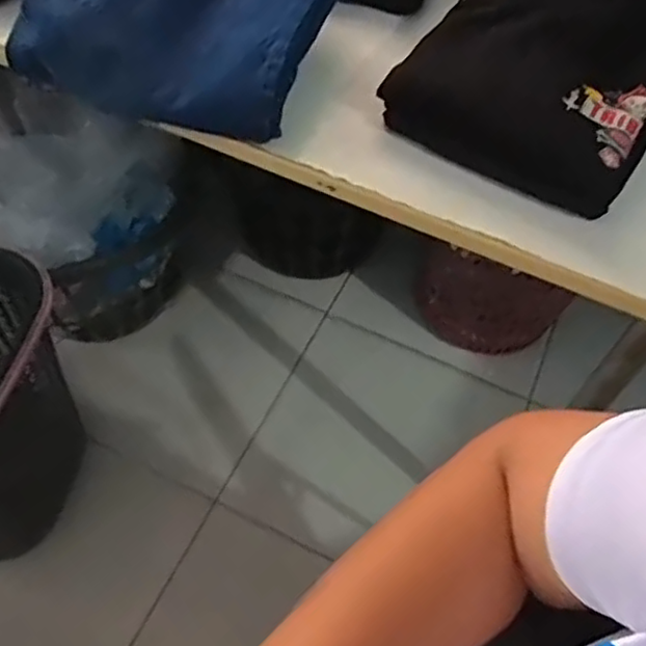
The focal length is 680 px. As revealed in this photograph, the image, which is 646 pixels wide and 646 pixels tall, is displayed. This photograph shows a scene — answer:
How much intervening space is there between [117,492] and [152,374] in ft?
0.682

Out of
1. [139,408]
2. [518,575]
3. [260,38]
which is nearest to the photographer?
[518,575]

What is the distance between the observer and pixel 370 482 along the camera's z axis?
110.6 centimetres

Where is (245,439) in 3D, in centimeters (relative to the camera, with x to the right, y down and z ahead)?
(-12.6, 19.0, 112.4)

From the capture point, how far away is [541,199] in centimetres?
51.6

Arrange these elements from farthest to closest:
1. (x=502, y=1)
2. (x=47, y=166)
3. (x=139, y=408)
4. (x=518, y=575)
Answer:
(x=139, y=408), (x=47, y=166), (x=502, y=1), (x=518, y=575)

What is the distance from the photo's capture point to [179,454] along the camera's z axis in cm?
108.3

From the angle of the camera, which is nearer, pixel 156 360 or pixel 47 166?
pixel 47 166

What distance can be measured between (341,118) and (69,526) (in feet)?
2.330

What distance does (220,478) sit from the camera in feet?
3.544

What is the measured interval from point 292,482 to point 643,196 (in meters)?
0.730

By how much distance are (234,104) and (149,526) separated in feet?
2.258

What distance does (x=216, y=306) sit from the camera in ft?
4.091

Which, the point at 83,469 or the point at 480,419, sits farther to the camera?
the point at 480,419

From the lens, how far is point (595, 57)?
0.585 meters

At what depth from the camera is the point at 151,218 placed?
3.105ft

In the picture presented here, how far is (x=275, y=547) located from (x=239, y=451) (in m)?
0.166

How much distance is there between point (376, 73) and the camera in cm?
59.2

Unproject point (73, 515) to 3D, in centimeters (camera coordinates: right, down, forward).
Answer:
(-35.1, 27.0, 97.7)

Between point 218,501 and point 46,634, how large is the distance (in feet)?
0.923

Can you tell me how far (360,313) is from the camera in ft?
4.122

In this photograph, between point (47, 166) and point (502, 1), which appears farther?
point (47, 166)

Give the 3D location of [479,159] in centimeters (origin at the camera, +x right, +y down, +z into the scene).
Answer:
(12.1, -12.7, 52.4)
